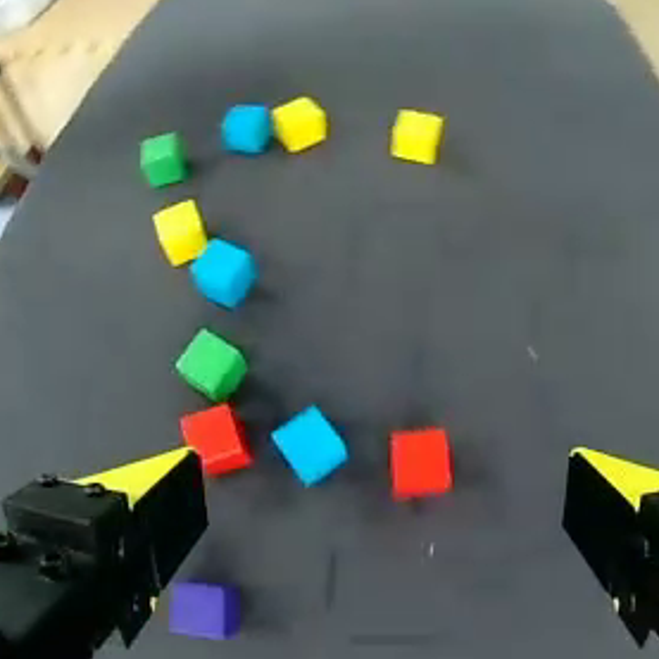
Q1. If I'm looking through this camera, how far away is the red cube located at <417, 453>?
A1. 26.2 cm

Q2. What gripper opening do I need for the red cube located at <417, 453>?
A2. 3.1 cm

